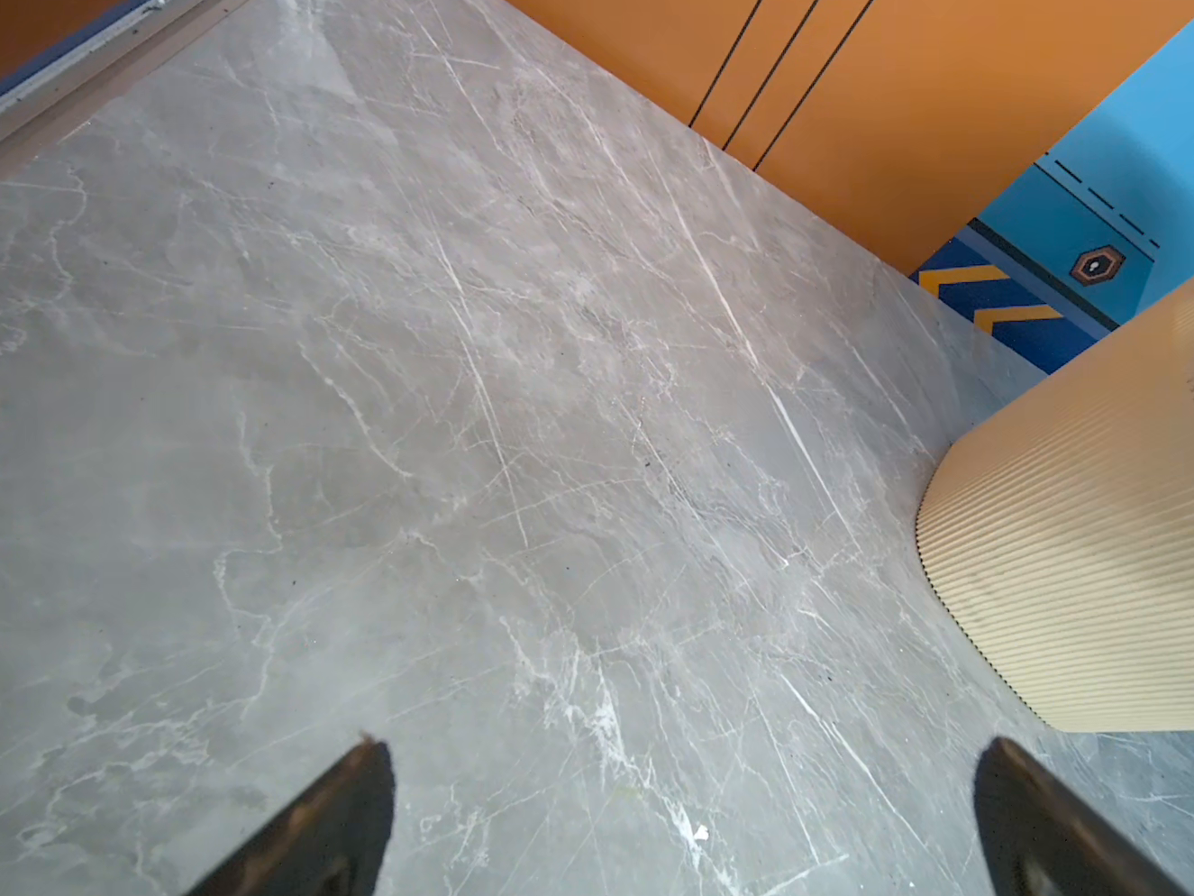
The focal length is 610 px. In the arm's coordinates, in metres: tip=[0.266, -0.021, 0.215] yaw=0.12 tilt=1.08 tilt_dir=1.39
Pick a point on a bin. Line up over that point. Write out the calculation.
Bin: pixel (1155, 536)
Where the gripper would land: (438, 810)
Offset right in the image ≈ 0.320 m
Offset up in the image ≈ 0.114 m
Image right, in the arm's axes = (cos(yaw), sin(yaw)) = (cos(0.12), sin(0.12)) = (0.993, 0.120)
Image up, in the arm's axes = (-sin(yaw), cos(yaw)) = (-0.120, 0.993)
Move = offset right × image right + offset up × image up = 0.320 × (0.993, 0.120) + 0.114 × (-0.120, 0.993) = (0.304, 0.152) m
Goal = tip + move = (0.266, -0.021) + (0.304, 0.152) = (0.570, 0.131) m
Distance to move = √(0.304² + 0.152²) = 0.340 m
Already lined up (within 0.02 m)? 0.340 ≥ 0.02, so no
